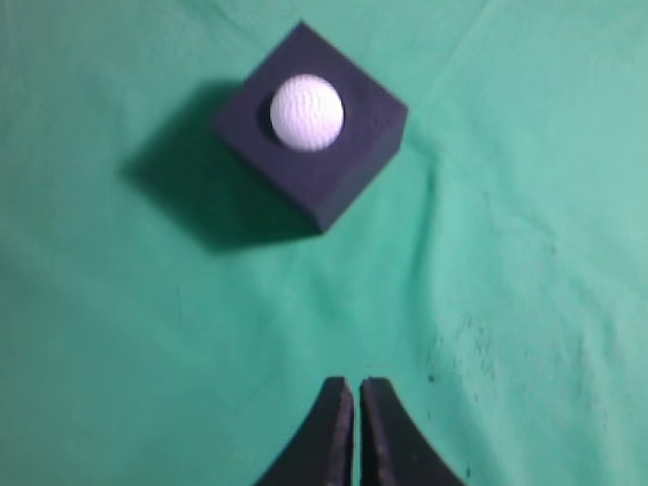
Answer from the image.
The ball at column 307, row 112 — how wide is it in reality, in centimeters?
about 3.9 cm

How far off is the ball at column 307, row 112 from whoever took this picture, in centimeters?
about 30.2 cm

